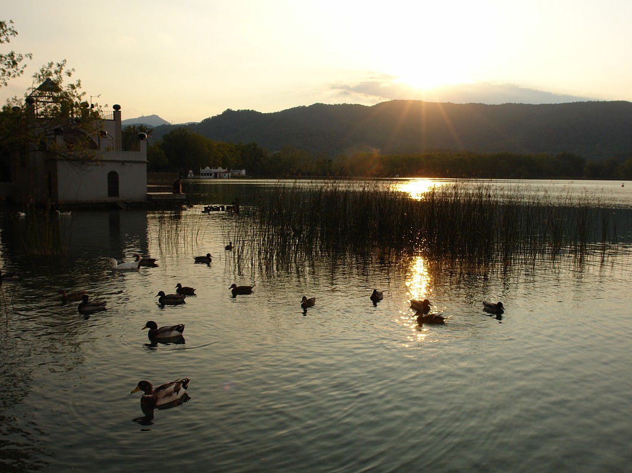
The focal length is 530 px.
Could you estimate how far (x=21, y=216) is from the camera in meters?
28.7

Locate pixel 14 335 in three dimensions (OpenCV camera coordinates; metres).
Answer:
(-4.84, 1.60, 8.55)

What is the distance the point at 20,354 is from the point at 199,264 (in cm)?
799

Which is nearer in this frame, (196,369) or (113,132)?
(196,369)

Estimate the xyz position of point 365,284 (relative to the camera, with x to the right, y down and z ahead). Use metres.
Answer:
(1.21, 1.18, 12.85)

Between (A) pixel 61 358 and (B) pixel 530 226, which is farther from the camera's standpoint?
(B) pixel 530 226

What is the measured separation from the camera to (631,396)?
6567 millimetres

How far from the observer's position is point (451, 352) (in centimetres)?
801

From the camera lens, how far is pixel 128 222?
2819 centimetres

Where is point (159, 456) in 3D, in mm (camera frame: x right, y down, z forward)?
(-1484, 2091, 5009)

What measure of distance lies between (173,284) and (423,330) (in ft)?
20.9

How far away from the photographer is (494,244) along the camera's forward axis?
17934 mm

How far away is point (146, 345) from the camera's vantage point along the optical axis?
26.9 feet

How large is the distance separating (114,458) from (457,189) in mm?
16044

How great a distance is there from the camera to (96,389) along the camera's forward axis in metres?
6.54

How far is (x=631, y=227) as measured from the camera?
2571cm

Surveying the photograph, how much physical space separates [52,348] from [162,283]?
4.89 m

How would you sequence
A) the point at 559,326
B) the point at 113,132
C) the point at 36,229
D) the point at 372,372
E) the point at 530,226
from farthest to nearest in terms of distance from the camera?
the point at 113,132
the point at 530,226
the point at 36,229
the point at 559,326
the point at 372,372

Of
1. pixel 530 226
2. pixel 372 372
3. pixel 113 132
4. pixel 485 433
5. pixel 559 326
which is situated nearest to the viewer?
pixel 485 433

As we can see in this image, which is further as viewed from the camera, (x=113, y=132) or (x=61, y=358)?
(x=113, y=132)

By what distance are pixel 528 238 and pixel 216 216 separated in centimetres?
1859

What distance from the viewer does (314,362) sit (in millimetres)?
7552

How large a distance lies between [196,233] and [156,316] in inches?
546
